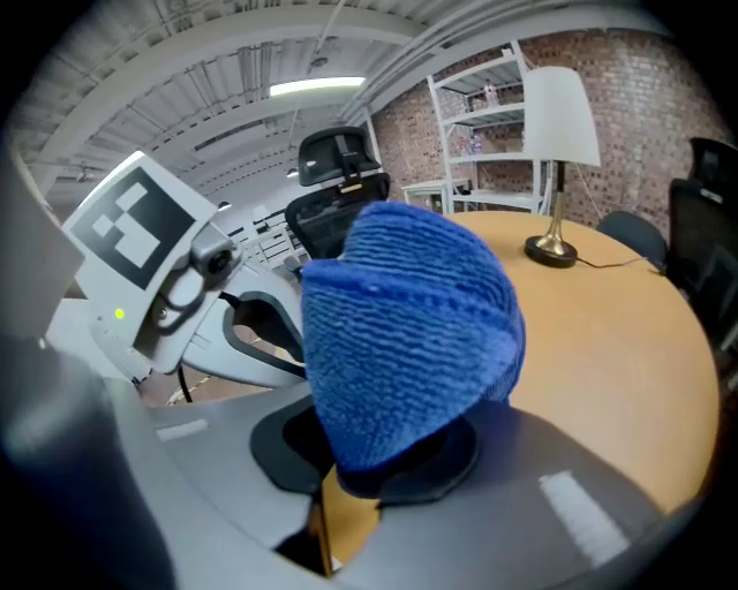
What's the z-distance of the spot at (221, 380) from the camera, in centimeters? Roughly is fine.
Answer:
118 centimeters.
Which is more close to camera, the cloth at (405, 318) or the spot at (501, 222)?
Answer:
The cloth at (405, 318).
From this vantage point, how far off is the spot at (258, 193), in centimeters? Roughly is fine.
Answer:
395 centimeters.
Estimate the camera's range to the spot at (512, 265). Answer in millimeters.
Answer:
304 millimeters.
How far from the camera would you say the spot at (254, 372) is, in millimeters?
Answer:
99 millimeters.
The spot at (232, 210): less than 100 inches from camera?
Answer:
No.
